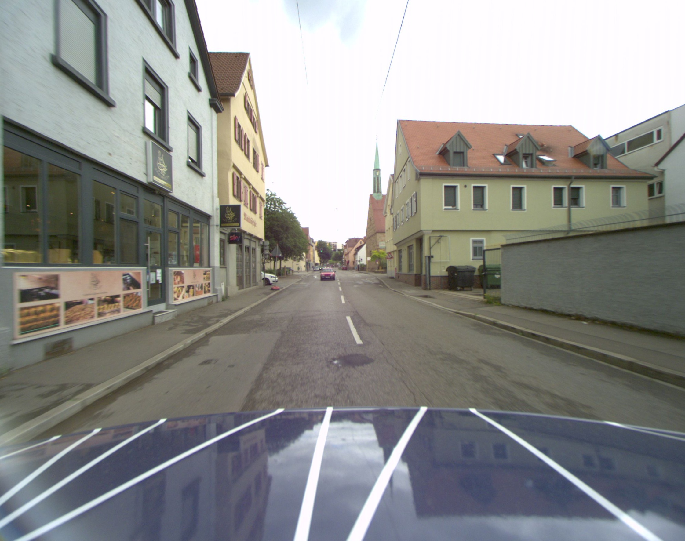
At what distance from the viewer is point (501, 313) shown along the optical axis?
30.3ft

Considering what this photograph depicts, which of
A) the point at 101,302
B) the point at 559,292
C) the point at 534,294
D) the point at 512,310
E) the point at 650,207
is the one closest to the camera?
the point at 101,302

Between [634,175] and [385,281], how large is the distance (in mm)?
18011

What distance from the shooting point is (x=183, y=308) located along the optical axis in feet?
27.9

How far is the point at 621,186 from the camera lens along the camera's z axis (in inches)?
719

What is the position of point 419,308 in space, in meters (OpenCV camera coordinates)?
(2.96, 1.50, 11.04)

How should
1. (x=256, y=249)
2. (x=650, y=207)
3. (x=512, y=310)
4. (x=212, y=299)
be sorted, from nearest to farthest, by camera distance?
(x=512, y=310)
(x=212, y=299)
(x=256, y=249)
(x=650, y=207)

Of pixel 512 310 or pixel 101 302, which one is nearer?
pixel 101 302

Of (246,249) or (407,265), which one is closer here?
(246,249)

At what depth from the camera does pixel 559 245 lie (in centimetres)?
779

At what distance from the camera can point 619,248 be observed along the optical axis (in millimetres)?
6269

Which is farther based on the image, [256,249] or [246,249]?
[256,249]

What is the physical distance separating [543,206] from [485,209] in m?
3.63

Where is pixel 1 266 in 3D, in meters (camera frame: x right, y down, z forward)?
(-5.04, -0.05, 3.86)

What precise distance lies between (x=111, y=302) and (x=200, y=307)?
400 cm

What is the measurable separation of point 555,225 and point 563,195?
201 cm

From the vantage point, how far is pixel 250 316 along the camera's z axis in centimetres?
969

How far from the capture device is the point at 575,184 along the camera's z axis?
1784cm

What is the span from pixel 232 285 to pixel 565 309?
12.8 meters

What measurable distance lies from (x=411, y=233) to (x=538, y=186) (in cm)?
791

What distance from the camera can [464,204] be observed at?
1706 cm

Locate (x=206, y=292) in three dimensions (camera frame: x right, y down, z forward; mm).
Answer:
(-5341, 877, 10583)

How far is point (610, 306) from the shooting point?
6477mm
